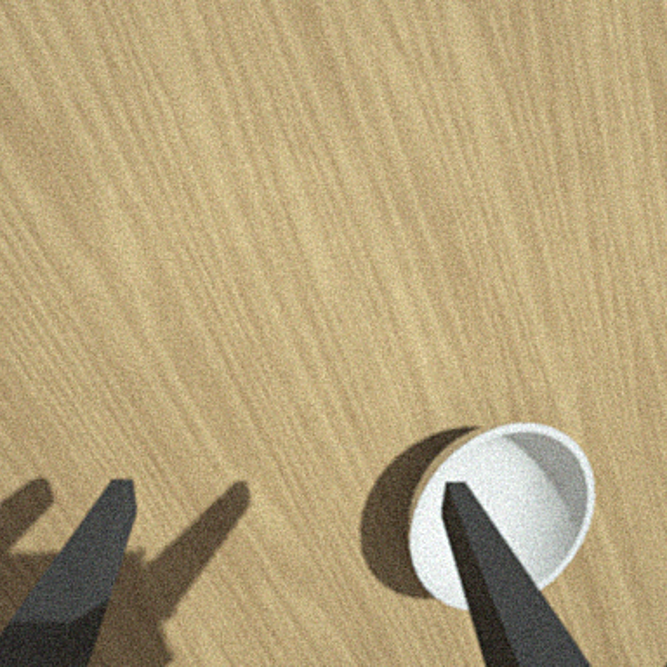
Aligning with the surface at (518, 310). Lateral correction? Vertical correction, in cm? 9.0 right, then 0.5 up
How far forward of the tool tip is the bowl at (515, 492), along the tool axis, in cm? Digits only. 8.2
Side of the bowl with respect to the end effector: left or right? right
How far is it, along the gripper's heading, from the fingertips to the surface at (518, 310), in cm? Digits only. 10.0
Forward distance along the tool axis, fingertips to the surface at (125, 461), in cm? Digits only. 5.4
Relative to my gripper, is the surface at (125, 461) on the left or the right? left
